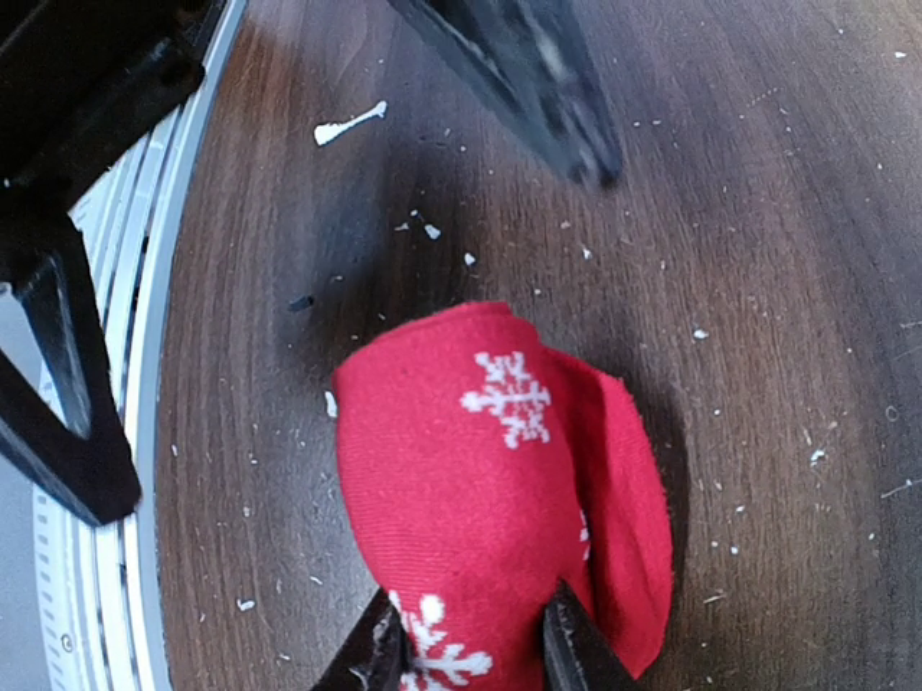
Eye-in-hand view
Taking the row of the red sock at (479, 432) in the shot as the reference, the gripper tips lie below it.
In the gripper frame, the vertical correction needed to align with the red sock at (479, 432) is 1.9 in up.
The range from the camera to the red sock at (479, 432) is 2.7 in.
